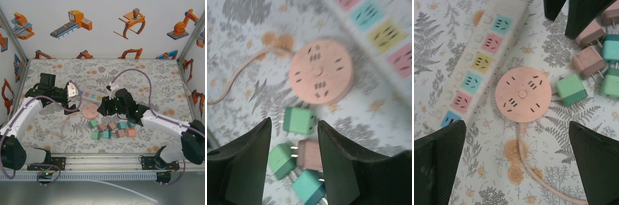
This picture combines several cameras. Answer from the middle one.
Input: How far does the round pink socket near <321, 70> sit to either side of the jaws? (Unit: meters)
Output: right 0.039 meters
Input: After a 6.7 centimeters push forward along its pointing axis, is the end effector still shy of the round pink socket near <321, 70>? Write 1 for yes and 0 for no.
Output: 1
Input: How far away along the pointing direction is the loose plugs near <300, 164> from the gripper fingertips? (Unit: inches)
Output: 0.4 inches
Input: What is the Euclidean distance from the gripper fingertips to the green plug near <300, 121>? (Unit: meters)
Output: 0.114 meters
